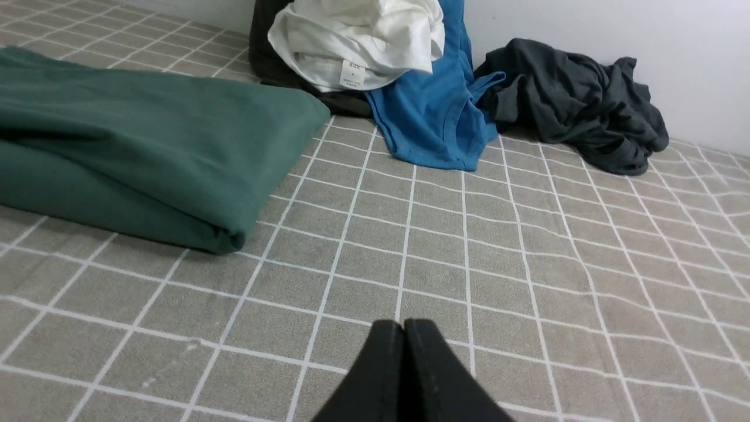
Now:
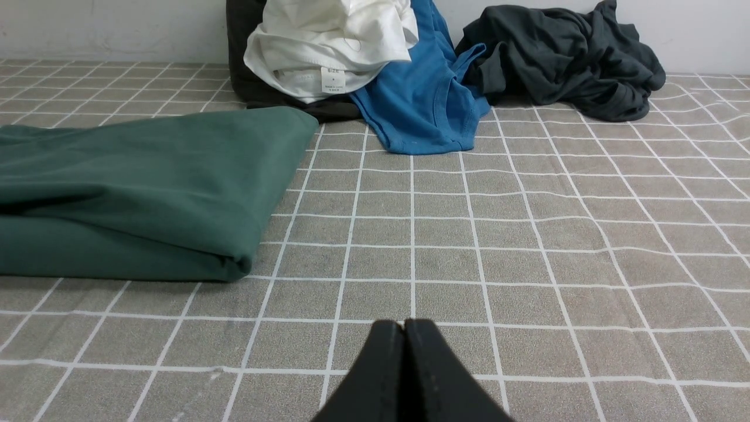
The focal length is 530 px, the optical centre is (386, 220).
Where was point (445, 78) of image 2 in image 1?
[461, 97]
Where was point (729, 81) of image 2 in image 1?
[725, 157]
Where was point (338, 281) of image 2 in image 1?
[327, 275]
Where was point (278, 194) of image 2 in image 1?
[280, 176]
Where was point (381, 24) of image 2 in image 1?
[411, 31]
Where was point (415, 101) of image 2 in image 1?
[427, 112]
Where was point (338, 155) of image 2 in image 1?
[343, 150]
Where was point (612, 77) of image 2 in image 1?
[618, 131]
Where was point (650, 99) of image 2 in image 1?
[650, 159]
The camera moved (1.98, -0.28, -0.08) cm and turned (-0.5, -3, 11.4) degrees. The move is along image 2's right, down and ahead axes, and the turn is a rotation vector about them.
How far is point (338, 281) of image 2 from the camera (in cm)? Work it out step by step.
In image 1: (327, 275)
Lens distortion: small
Corrected for the turn = (327, 275) rotated by (0.5, 3, -11.4) degrees = (366, 278)
Parallax in x = 366 - 338 = 28 px
Pixels from centre = 366 - 386 = -20 px
Depth = (focal length × move right - pixels from centre × move ahead) / parallax = (530 × 1.98 - (-20) × (-0.08)) / 28 = (1049.4 - 1.6) / 28 = 1047.8 / 28 = 37.4 cm
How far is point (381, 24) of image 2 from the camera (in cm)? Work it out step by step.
In image 1: (411, 31)
Lens distortion: small
Corrected for the turn = (411, 31) rotated by (0.5, 3, -11.4) degrees = (400, 21)
Parallax in x = 400 - 381 = 19 px
Pixels from centre = 400 - 386 = 14 px
Depth = (focal length × move right - pixels from centre × move ahead) / parallax = (530 × 1.98 - 14 × (-0.08)) / 19 = (1049.4 - (-1.12)) / 19 = 1050.52 / 19 = 55.3 cm
